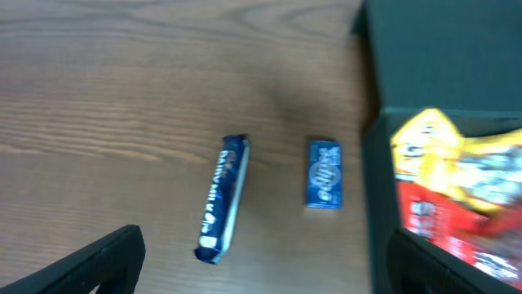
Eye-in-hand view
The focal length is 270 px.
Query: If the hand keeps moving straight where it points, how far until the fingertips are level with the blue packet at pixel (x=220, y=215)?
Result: 155 millimeters
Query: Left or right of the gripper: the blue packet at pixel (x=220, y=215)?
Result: left
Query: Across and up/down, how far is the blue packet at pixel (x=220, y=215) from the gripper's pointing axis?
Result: left: 46 millimeters and down: 120 millimeters
